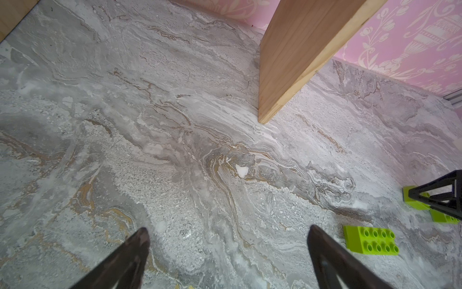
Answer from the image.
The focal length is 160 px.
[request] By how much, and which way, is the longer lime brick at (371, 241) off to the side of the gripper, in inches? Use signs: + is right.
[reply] 7.8
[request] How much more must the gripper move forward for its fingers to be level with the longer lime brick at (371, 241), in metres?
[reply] 0.080
